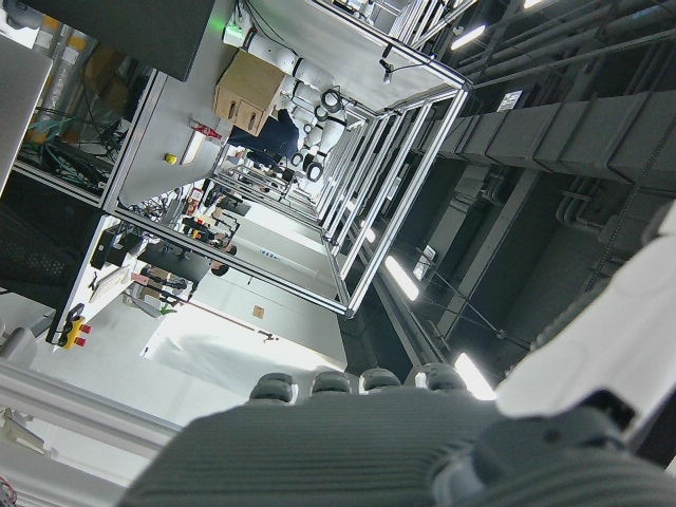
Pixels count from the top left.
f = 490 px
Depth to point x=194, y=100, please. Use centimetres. 260cm.
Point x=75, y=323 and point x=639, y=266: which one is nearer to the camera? Pretty sure it's point x=639, y=266.
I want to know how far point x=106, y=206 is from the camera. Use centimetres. The depth is 208cm.
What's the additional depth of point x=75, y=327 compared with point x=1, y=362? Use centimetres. I'd say 175cm.
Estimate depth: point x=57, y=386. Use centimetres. 49cm, roughly.
